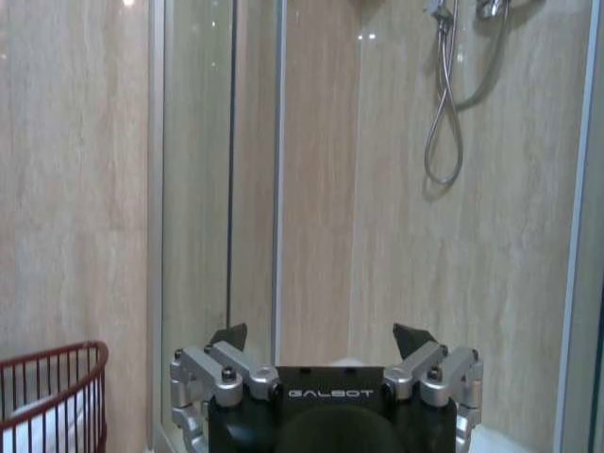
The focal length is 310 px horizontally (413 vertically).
[request] Between the shower hose seen at (444, 105) and the point at (361, 125), what's the distance, in mm? Just the number.
[reply] 338
[request] Find the distance between the shower hose seen at (444, 105) and the camera. Give it in mm. Just the number.
[reply] 1062
[request] Given the point at (361, 125) and the point at (17, 120), return the one farther from the camera.
[reply] point at (361, 125)
[request] depth of the point at (445, 131)
Give it in mm. Just the number.
[reply] 1058
[request] How far is the point at (454, 152) from me, looking through this camera, in mm? Just the number.
[reply] 1038
[request] Is the point at (413, 297) set back farther from the camera than the point at (19, 29)?
[reply] Yes.
